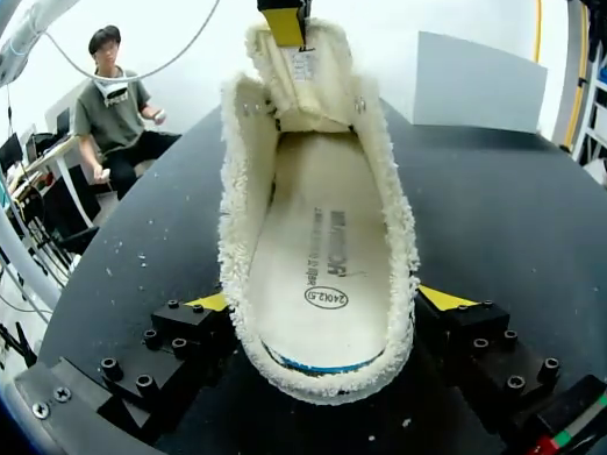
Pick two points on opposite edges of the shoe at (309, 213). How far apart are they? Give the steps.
Real size: about 7.3 cm
Edge pixels: (220, 225), (407, 201)
Size in the image = sqrt((407 - 220)^2 + (225 - 201)^2) = 189 px
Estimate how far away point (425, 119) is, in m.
0.332
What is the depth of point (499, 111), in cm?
32.3
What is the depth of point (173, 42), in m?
1.109
